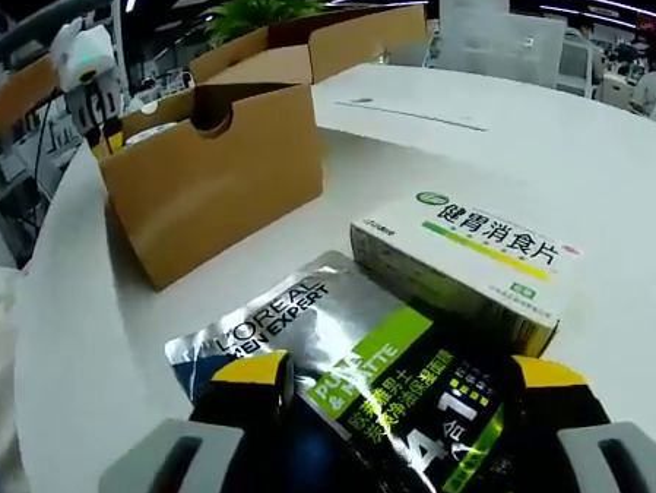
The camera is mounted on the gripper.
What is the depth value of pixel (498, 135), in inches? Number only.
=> 13.1
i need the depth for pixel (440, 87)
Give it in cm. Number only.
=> 61.2
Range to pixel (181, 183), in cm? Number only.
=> 16.9
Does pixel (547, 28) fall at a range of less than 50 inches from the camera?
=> yep
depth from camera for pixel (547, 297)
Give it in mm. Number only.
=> 102
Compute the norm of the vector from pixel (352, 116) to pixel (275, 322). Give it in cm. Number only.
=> 39.1
